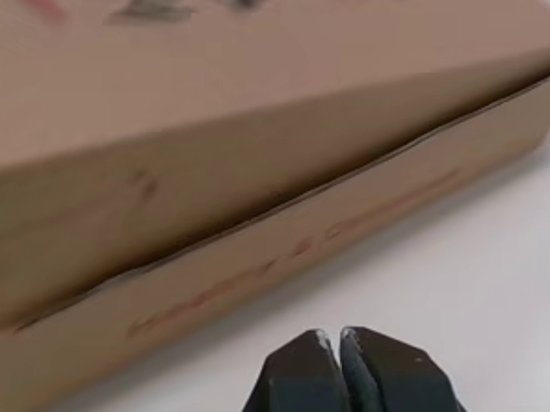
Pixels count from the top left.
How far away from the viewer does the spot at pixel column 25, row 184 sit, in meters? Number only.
0.107
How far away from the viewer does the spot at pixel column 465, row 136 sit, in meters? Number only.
0.192
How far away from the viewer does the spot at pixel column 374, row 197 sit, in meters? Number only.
0.185
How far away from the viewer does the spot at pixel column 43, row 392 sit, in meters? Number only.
0.151
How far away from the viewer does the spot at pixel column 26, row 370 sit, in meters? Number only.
0.141
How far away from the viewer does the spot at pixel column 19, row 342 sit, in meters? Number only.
0.131
